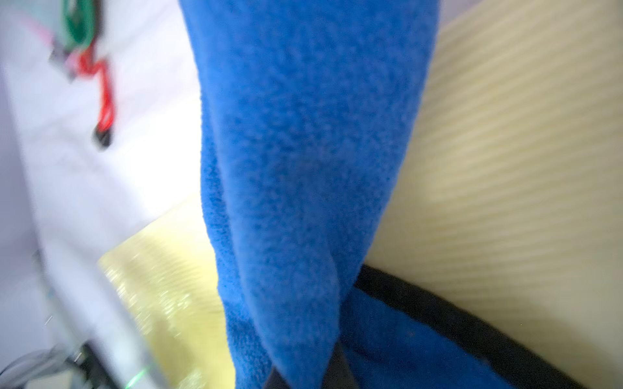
Work out how far the spot at pixel (187,74) is from the camera's viewpoint. Measure in cm.
11.4
Camera distance of the spot at pixel (171,115) (cm)?
12.7
I wonder if the spot at pixel (440,43) is further away from the camera than the spot at pixel (128,370). Return a boolean.
false
Distance of the spot at pixel (414,159) from the lens (cm)?
7.5
Distance of the spot at pixel (173,107) relative to the spot at pixel (445,100) (cm)?
13.4
how far is the spot at pixel (440,43) from the spot at pixel (414,159) in real life
Measure in cm.
3.2
How far do you reckon the spot at pixel (171,115) is from the spot at pixel (128,370) (cm)?
32.9
